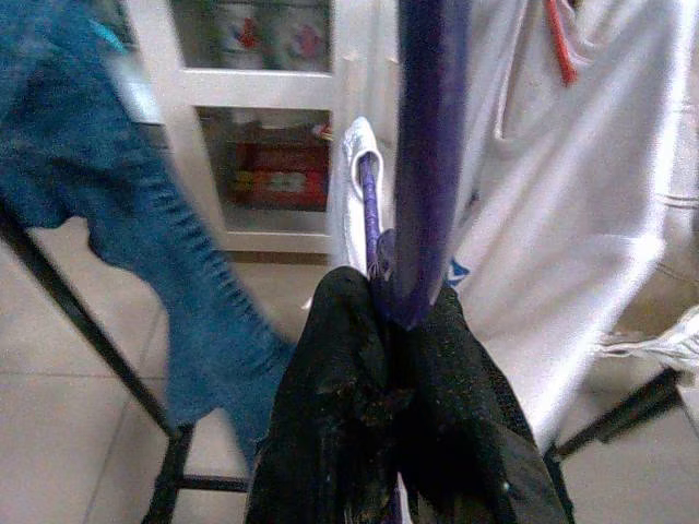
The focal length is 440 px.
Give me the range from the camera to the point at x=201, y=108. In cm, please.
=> 76.7 centimetres.
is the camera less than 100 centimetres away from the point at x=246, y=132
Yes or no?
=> Yes.
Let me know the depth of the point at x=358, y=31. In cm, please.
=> 63.2 centimetres.
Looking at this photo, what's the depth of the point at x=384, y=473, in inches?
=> 2.5 inches.
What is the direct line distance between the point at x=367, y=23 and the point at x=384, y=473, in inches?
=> 26.5 inches.
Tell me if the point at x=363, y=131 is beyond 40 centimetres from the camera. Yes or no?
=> No.
